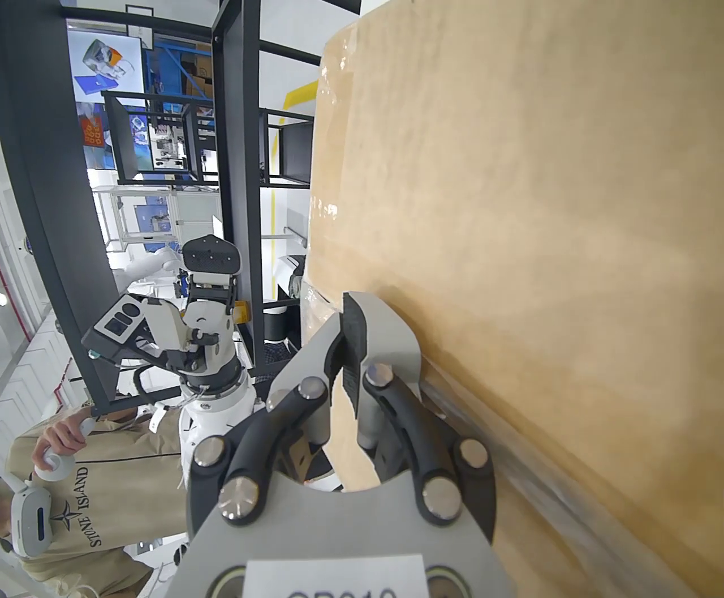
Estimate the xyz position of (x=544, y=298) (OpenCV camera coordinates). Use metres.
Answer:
(0.051, 0.000, 0.071)

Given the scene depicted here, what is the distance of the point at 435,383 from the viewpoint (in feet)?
0.341

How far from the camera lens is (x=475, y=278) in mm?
88

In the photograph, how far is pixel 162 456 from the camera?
66.4cm

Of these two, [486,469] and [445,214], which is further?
[445,214]

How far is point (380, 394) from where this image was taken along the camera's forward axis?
78 millimetres

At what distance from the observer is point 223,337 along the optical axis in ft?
0.890

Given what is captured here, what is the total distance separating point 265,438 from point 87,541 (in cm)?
89.9

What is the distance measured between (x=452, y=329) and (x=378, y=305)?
2.8cm

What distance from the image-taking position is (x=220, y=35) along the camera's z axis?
521 mm

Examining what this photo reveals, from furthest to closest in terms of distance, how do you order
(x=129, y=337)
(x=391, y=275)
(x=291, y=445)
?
(x=129, y=337) > (x=391, y=275) > (x=291, y=445)

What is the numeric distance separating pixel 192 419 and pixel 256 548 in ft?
1.176

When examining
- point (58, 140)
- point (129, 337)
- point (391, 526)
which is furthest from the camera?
point (58, 140)

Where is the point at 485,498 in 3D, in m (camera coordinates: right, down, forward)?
(0.030, 0.045, 0.060)

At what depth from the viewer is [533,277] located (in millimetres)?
73

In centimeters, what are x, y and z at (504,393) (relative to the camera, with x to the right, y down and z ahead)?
(4.7, 2.9, 8.3)

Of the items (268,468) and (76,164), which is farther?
(76,164)

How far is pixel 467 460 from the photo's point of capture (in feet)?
0.217

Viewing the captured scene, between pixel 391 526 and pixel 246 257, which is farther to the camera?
pixel 246 257

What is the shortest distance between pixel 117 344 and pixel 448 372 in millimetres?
304

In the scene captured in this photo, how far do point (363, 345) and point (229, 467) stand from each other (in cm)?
4.9

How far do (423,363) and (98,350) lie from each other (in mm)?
308

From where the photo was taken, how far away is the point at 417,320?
0.107 m
